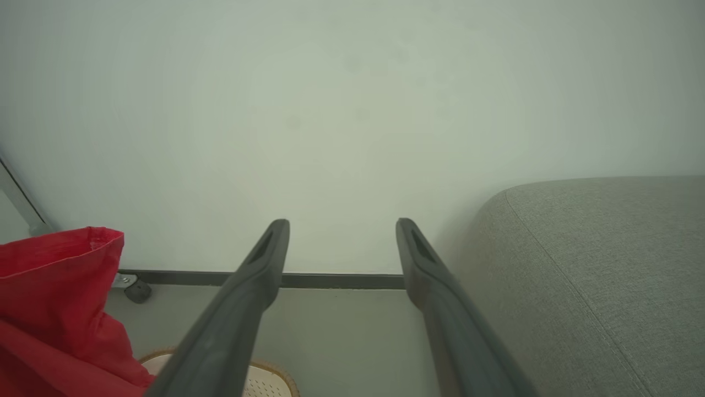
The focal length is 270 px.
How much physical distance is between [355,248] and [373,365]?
23.9 centimetres

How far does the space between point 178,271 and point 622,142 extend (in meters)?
0.982

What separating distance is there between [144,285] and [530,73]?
92.9 centimetres

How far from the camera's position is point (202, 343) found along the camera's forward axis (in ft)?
0.206

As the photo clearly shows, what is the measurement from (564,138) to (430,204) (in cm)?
24.0

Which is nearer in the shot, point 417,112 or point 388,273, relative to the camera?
point 417,112

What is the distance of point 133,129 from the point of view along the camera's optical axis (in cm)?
49.3

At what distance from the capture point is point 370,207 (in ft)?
1.780

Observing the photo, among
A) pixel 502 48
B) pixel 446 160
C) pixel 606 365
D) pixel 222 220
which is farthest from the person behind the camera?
pixel 222 220

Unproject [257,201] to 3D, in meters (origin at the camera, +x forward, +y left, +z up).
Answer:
(0.559, 0.203, 0.038)

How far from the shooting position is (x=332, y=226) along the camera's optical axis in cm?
57.9

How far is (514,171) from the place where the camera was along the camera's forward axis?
0.470 m

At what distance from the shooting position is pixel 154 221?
24.18 inches

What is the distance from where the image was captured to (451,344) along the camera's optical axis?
0.061 meters

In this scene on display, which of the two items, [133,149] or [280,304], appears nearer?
[133,149]

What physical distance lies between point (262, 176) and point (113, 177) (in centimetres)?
33.8

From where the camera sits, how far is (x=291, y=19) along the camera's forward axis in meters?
0.379

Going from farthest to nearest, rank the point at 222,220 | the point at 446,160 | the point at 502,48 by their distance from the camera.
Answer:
the point at 222,220, the point at 446,160, the point at 502,48

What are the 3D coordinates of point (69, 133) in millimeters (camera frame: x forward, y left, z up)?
(505, 573, 172)

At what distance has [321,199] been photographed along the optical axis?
54.2cm

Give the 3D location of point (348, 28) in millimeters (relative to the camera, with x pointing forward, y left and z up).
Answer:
(380, 9, 273)

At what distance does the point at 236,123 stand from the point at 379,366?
1.718ft
